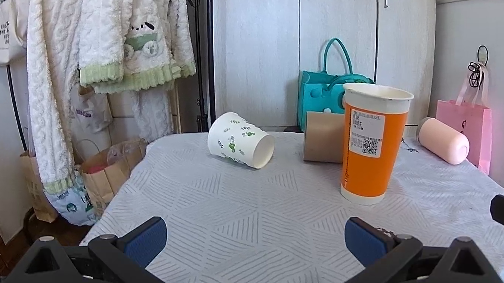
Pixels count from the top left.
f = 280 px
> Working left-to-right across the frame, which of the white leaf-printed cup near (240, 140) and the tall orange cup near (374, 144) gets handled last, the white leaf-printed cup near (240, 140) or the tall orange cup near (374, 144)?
The tall orange cup
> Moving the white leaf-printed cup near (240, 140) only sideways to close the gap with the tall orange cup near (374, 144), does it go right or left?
Right
